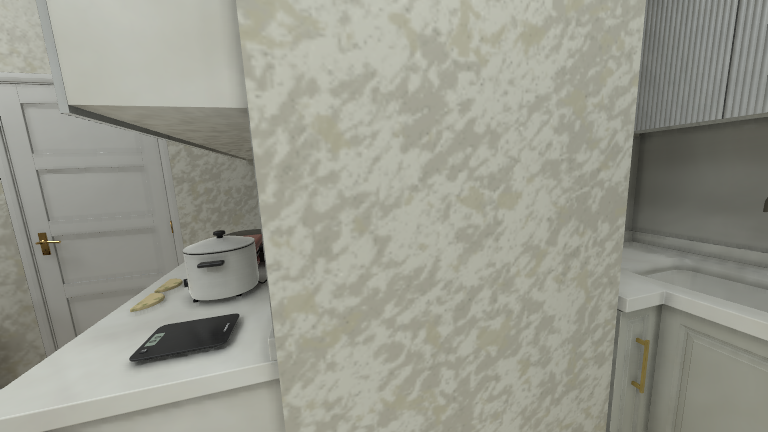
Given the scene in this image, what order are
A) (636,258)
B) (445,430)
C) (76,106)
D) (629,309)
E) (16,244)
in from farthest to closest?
(16,244)
(636,258)
(629,309)
(445,430)
(76,106)

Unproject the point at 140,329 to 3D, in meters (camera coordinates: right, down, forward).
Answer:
(-0.747, 0.348, 0.837)

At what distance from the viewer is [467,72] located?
2.166ft

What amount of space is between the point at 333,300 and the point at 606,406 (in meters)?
1.088

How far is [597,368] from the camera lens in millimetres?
936

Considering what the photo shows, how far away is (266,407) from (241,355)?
0.485 ft

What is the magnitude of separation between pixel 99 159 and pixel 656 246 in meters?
3.362

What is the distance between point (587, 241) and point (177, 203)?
7.779ft

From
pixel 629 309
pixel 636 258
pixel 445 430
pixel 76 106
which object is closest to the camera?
pixel 76 106

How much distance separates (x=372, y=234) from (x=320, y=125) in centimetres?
27.0

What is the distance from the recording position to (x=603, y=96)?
0.783 m

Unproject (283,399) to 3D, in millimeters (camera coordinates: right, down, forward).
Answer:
(-238, 435, 647)

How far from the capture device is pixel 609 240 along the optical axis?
0.868 meters

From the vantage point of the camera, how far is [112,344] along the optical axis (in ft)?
2.508

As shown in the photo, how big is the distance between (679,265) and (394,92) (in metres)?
1.530

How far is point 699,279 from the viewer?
3.900 feet

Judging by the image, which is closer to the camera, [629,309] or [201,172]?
[629,309]

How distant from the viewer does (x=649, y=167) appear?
143.6 centimetres

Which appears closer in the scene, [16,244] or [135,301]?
[135,301]

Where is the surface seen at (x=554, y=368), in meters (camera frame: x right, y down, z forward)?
(0.550, 0.492, 0.880)

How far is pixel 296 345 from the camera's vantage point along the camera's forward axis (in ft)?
2.091

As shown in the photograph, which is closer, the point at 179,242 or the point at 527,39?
the point at 527,39

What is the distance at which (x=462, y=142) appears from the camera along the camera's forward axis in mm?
682
